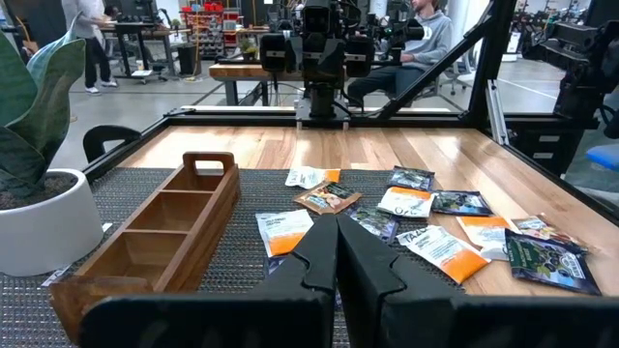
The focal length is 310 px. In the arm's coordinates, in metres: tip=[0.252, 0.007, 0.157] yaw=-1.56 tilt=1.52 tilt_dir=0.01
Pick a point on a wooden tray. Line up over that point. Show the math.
Wooden tray: at (153, 256)
Going straight down, the gripper lands: below the picture
Error right in the picture ≈ -0.169 m
Error up in the picture ≈ 0.158 m
Picture right, in the arm's axes = (cos(yaw), sin(yaw)) = (cos(-1.56), sin(-1.56)) = (0.011, -1.000)
Picture up, in the arm's axes = (-sin(yaw), cos(yaw)) = (1.000, 0.011)
Move = error right · picture right + error up · picture up = -0.169 · (0.011, -1.000) + 0.158 · (1.000, 0.011) = (0.156, 0.171) m
Goal = tip + move = (0.252, 0.007) + (0.156, 0.171) = (0.408, 0.178) m
Distance to move = √(0.156² + 0.171²) = 0.231 m
Lined up before the move (within 0.02 m)? 0.231 ≥ 0.02, so no
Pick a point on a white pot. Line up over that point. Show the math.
White pot: at (50, 230)
Going straight down, the gripper lands: below the picture
Error right in the picture ≈ -0.266 m
Error up in the picture ≈ 0.161 m
Picture right, in the arm's axes = (cos(yaw), sin(yaw)) = (cos(-1.56), sin(-1.56)) = (0.011, -1.000)
Picture up, in the arm's axes = (-sin(yaw), cos(yaw)) = (1.000, 0.011)
Move = error right · picture right + error up · picture up = -0.266 · (0.011, -1.000) + 0.161 · (1.000, 0.011) = (0.158, 0.268) m
Goal = tip + move = (0.252, 0.007) + (0.158, 0.268) = (0.410, 0.275) m
Distance to move = √(0.158² + 0.268²) = 0.311 m
Lined up before the move (within 0.02 m)? 0.311 ≥ 0.02, so no
